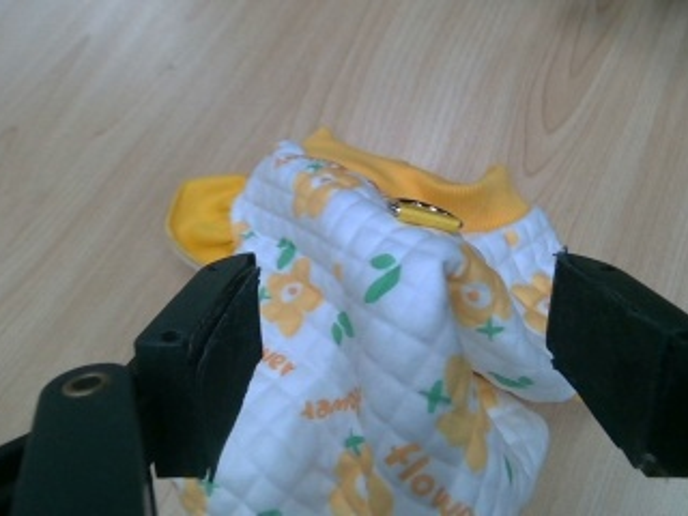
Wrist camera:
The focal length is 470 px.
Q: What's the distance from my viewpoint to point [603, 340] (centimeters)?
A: 8.1
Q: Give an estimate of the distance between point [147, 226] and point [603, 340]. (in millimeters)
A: 221
